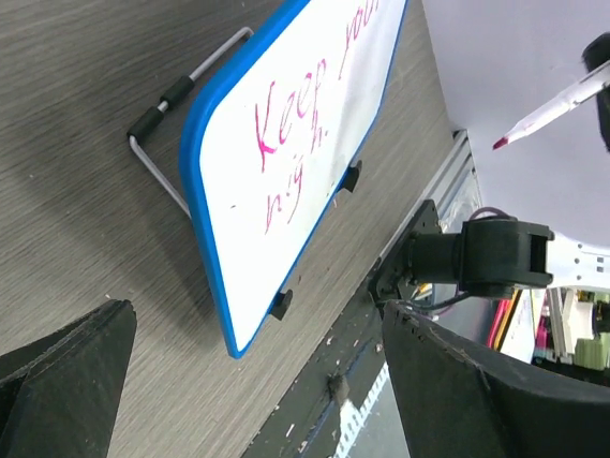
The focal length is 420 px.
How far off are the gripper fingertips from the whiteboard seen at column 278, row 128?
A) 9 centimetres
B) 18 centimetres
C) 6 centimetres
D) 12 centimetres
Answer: A)
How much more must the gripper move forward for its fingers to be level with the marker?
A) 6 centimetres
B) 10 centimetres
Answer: B)
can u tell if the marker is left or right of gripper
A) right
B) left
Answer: A)
